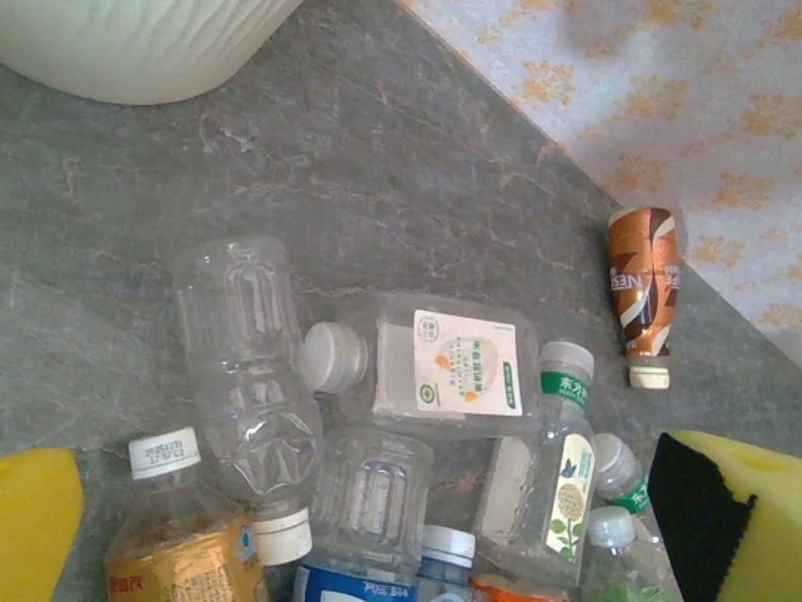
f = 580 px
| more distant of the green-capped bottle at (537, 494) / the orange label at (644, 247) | orange label |
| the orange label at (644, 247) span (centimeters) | 13.4 |
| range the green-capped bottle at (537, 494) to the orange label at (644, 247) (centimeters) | 26.6 |
